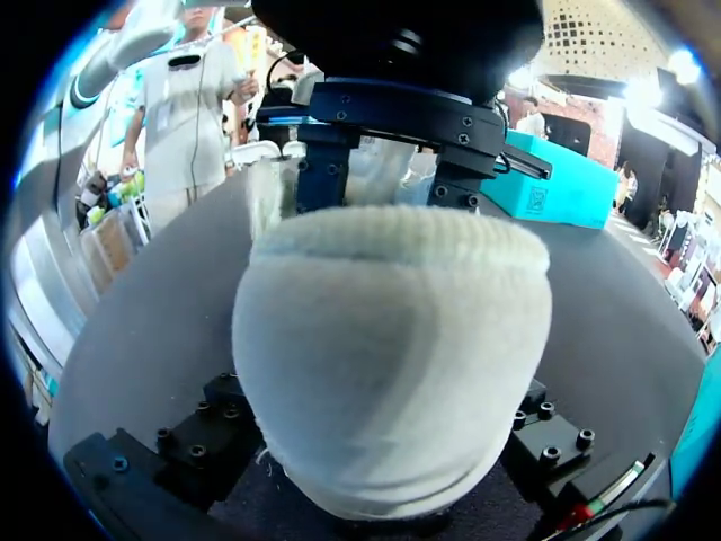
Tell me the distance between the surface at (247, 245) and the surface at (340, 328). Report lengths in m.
0.268 metres

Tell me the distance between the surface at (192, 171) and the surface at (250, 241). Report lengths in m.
0.707 metres

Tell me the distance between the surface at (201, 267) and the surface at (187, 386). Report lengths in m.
0.154 metres

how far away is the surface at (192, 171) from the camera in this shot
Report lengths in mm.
605 millimetres

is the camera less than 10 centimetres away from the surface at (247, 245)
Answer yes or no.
no

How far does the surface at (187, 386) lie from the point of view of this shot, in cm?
11.2 centimetres

